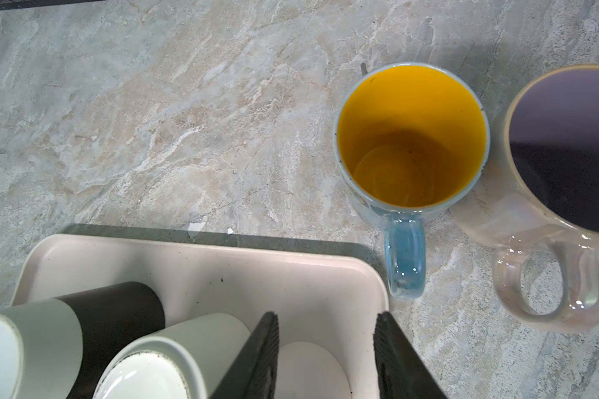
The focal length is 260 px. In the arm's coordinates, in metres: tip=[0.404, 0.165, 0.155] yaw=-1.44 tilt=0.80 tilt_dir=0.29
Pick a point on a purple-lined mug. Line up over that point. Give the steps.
Purple-lined mug: at (595, 150)
Where the gripper would land: (348, 292)
Error right in the picture ≈ 0.168 m
Error up in the picture ≈ 0.086 m
Picture right, in the arm's axes = (cos(yaw), sin(yaw)) = (cos(-1.44), sin(-1.44)) = (0.130, -0.991)
Picture up, in the arm's axes = (-sin(yaw), cos(yaw)) = (0.991, 0.130)
Move = error right * picture right + error up * picture up = 0.168 * (0.130, -0.991) + 0.086 * (0.991, 0.130) = (0.107, -0.155) m
Goal = tip + move = (0.404, 0.165) + (0.107, -0.155) = (0.511, 0.010) m
Length of the move = sqrt(0.107^2 + (-0.155)^2) = 0.188 m
Lined up already (within 0.02 m)? 0.188 >= 0.02, so no
